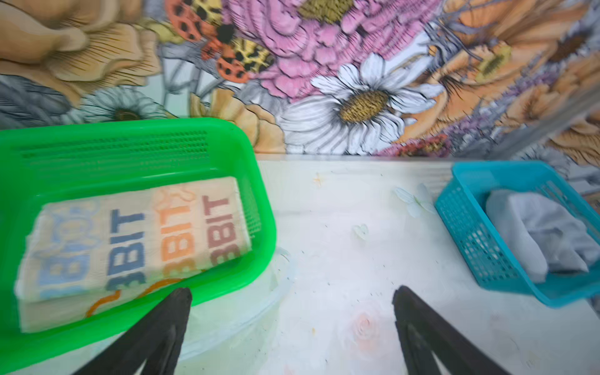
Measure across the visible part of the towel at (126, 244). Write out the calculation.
Actual size ≈ 14.4 cm
Opposite edges: (115, 194), (138, 296)
Size in the image = √((138 − 115)² + (296 − 194)²) = 105 px
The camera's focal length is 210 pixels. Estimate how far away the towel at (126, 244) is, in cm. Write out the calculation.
Depth = focal length × actual size / size in the image = 210 × 14.4 / 105 = 28.8 cm
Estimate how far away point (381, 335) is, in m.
0.340
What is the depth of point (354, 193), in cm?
48.2
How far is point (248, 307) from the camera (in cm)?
31.9
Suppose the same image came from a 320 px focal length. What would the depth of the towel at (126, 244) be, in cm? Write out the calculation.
Depth = focal length × actual size / size in the image = 320 × 14.4 / 105 = 43.9 cm
